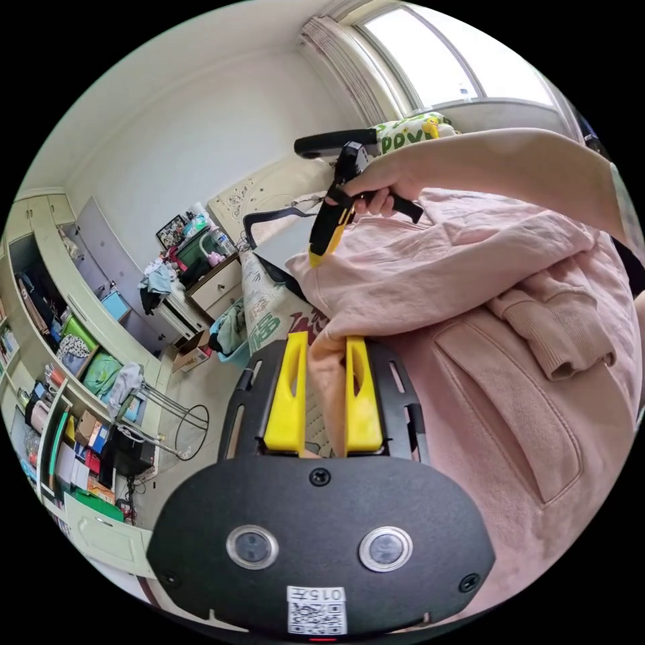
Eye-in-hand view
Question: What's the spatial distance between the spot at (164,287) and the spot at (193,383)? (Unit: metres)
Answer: The distance is about 0.867 metres.

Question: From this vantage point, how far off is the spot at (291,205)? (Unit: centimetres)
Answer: I'd estimate 144.2 centimetres.

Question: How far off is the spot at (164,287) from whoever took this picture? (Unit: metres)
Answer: That's 1.236 metres.

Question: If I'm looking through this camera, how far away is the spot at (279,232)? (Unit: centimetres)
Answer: 124.8 centimetres.

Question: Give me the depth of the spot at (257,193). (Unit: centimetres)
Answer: Looks like 160.2 centimetres.

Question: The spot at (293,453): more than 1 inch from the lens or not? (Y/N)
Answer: Y

